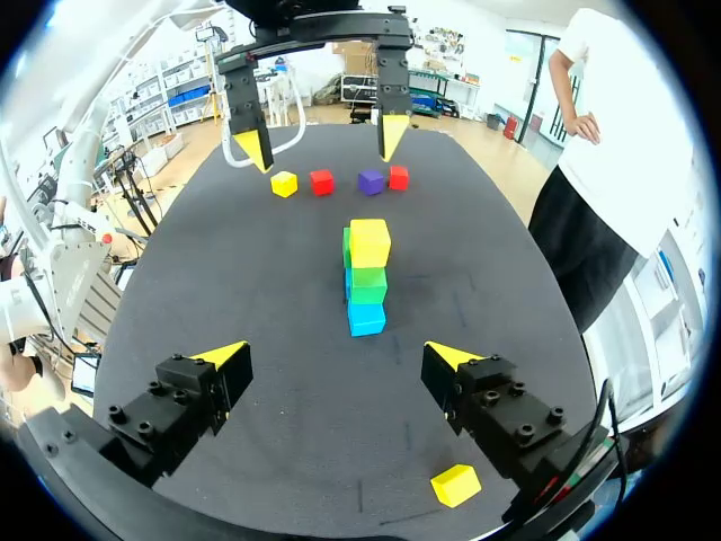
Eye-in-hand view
Query: Measured from the camera, is the surface at [469, 262] farther than the surface at [149, 196]? Yes or no?
Result: No
Query: Can you measure the surface at [469, 262] to the surface at [181, 184]? No need to be exact. Spell it out.
Result: Two hundred forty-five centimetres
Query: the depth at the surface at [505, 118]? No need to be exact. Spell it out.
Result: Three hundred one centimetres
Query: what is distance of the surface at [532, 294] to the camera
No need to be exact. Spell it out.
Result: Twenty-six centimetres
Query: I need to know: is the surface at [346, 353] nearer the camera than the surface at [331, 285] is? Yes or no?
Result: Yes
Query: depth from camera for the surface at [181, 184]
No need to be exact. Spell it out.
Result: One hundred eighty-two centimetres
